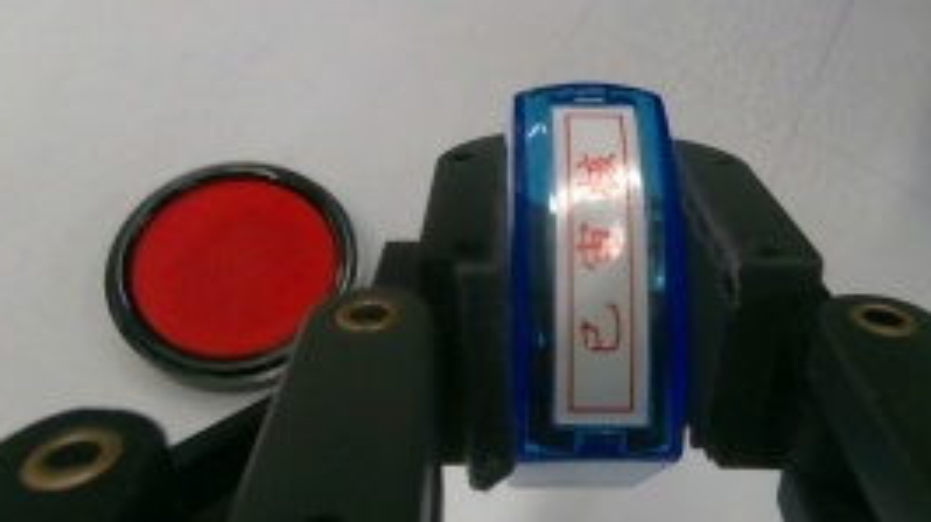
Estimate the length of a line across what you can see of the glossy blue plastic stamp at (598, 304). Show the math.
Real span ≈ 5.4 cm
Edge pixels: (598, 85), (598, 481)
Apparent span = 481 - 85 = 396 px
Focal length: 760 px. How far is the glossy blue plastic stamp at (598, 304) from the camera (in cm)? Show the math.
Distance = focal length * real span / apparent span = 760 * 5.4 / 396 = 10.4 cm
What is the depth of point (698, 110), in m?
0.281
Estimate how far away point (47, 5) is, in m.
0.254
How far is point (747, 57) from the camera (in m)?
0.298
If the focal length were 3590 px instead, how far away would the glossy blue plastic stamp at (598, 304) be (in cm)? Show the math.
Distance = focal length * real span / apparent span = 3590 * 5.4 / 396 = 49.0 cm
